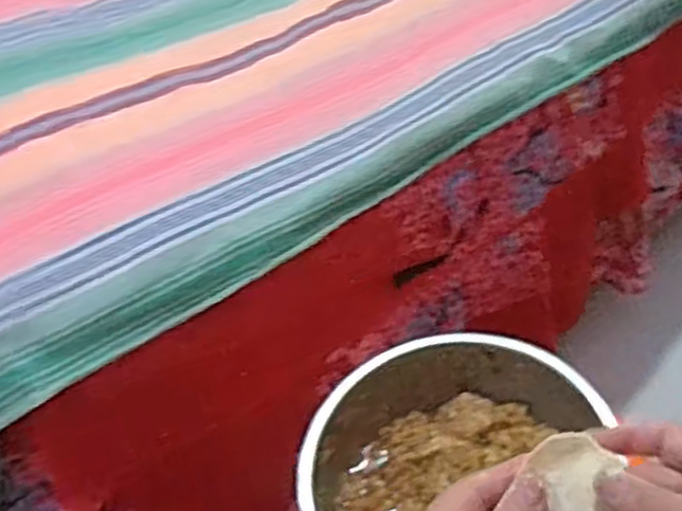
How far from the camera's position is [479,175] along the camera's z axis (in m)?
0.752

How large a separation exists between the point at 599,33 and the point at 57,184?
19.57 inches

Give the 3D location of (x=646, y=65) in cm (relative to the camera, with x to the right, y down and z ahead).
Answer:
(33.5, -20.8, 85.8)

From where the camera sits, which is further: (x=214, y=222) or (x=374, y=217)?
(x=374, y=217)

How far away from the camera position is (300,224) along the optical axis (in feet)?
2.118

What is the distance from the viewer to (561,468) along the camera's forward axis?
1.214 ft

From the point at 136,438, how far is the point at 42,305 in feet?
0.417

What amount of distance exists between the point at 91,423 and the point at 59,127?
218 mm

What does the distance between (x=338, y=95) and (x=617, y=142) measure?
0.323 metres

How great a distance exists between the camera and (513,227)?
0.819 meters

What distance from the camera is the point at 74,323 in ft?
1.917

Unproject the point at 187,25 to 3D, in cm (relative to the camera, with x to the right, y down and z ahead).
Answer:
(-12.4, -19.9, 76.9)

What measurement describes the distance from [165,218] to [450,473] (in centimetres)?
27.7

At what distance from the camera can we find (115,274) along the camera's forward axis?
1.974ft

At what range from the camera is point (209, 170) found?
0.715 meters

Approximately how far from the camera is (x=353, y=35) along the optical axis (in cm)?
76.7

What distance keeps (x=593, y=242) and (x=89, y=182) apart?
578mm

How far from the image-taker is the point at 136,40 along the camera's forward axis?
0.745 metres

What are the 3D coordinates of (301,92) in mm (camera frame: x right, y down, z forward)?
(-28, -141, 745)
